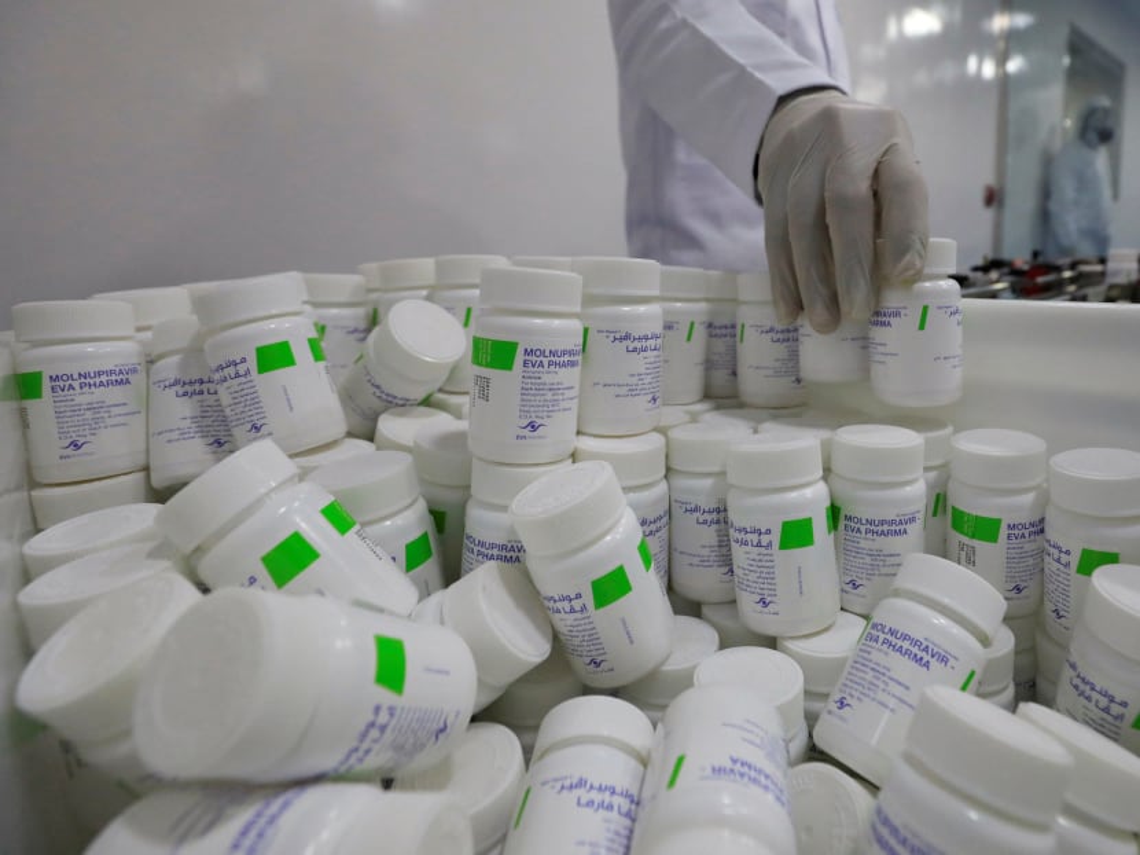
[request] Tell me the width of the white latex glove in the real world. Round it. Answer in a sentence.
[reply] From the image, the width of the white latex glove is estimated at 0.09 metres.
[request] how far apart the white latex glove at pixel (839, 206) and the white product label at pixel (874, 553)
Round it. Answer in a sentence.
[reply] The white latex glove at pixel (839, 206) and the white product label at pixel (874, 553) sit about 0.18 metres from each other.
